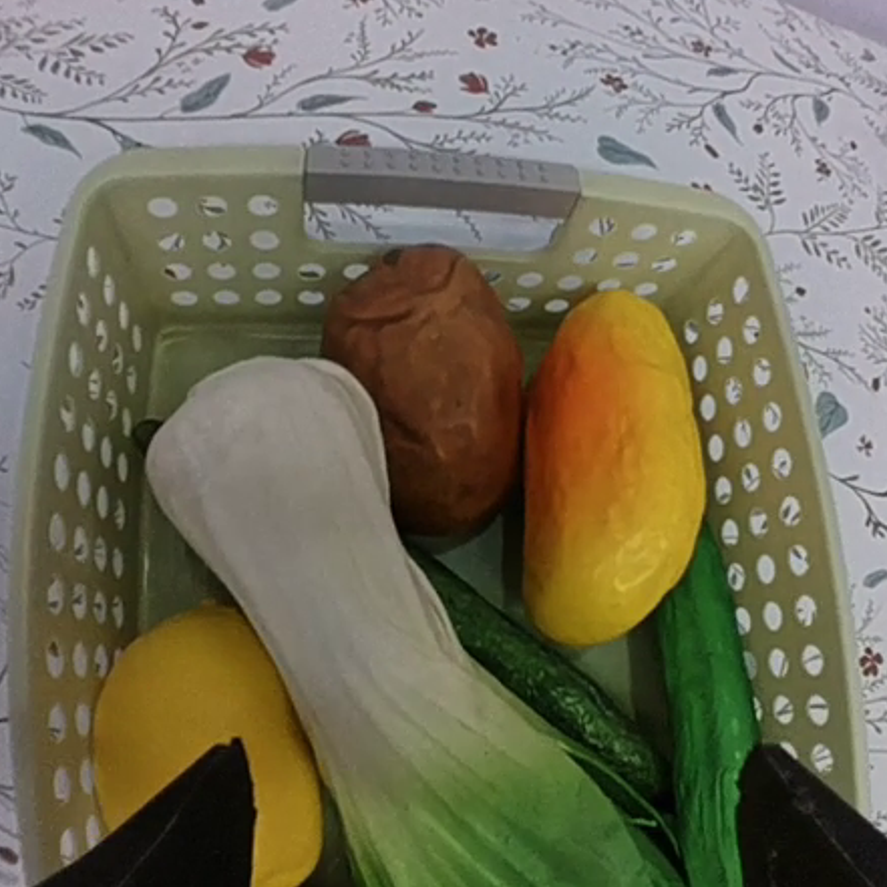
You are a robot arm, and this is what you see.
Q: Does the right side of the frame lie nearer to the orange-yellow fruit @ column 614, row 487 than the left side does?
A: yes
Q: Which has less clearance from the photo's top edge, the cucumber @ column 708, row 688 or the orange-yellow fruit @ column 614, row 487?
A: the orange-yellow fruit
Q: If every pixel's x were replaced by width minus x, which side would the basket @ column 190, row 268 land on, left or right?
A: right
